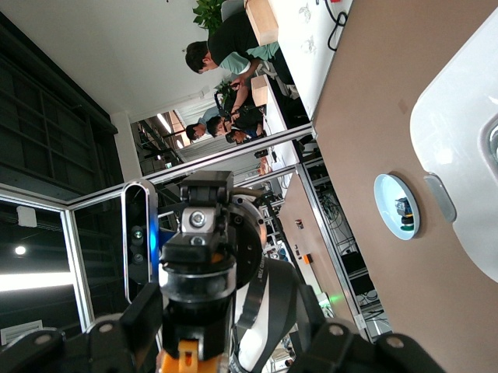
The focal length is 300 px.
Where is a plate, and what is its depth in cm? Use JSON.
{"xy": [390, 188], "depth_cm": 80.2}
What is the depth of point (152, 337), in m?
0.141
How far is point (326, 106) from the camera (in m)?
1.114
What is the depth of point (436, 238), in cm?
68.1
